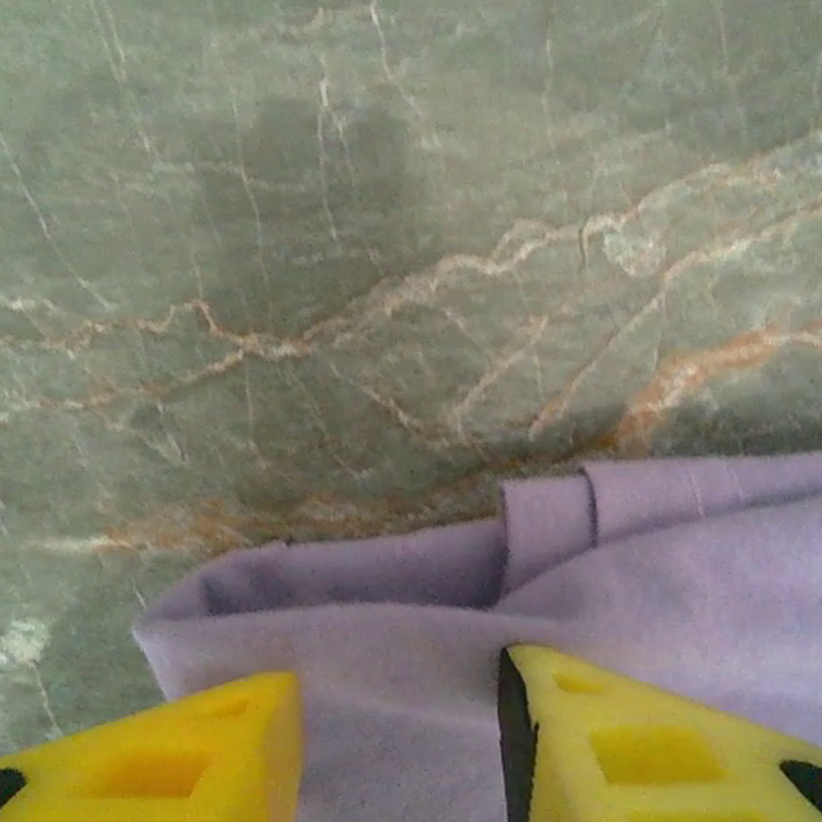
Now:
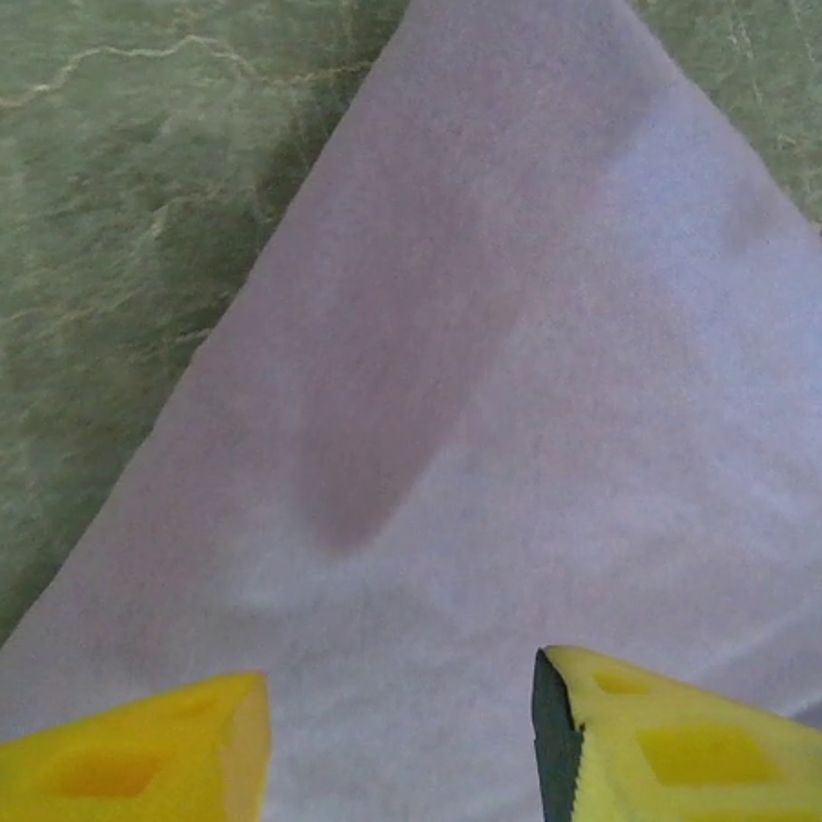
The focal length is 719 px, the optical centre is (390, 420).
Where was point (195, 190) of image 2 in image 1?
hidden
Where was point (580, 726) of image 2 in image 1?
on the gripper
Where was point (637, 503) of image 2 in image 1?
out of view
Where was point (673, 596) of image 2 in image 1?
out of view
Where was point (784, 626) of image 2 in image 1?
out of view
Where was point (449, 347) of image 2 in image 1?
out of view
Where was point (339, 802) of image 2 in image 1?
out of view
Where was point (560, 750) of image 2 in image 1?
on the gripper
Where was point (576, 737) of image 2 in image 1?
on the gripper
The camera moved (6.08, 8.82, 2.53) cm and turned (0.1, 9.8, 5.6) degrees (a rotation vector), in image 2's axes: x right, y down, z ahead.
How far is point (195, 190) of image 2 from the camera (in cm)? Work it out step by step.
In image 1: hidden, so can't triangulate
Depth ≈ 11.7 cm
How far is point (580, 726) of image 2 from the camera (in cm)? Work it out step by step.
In image 1: it moves with the camera, so can't triangulate
Depth ≈ 7.0 cm
